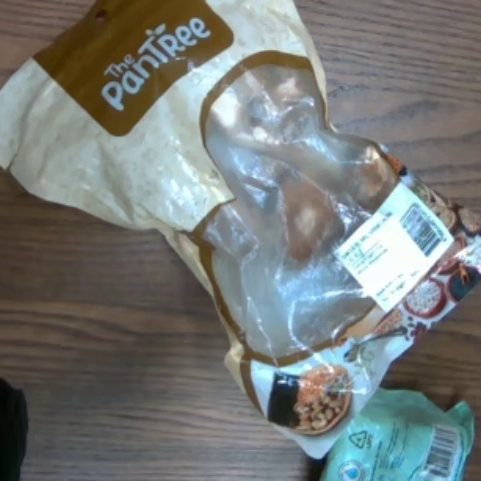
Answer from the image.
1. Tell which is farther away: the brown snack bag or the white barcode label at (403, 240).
The white barcode label is further away.
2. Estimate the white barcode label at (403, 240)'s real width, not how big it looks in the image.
I'd put it at 4.7 centimeters.
